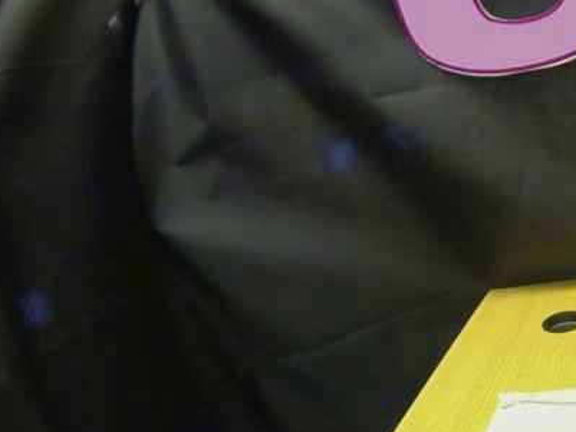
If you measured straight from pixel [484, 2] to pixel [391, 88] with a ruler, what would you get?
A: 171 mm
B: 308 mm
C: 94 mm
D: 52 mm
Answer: A
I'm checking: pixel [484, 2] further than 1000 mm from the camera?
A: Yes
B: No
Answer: B
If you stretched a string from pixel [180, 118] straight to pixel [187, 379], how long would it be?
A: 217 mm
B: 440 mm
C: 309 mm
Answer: B
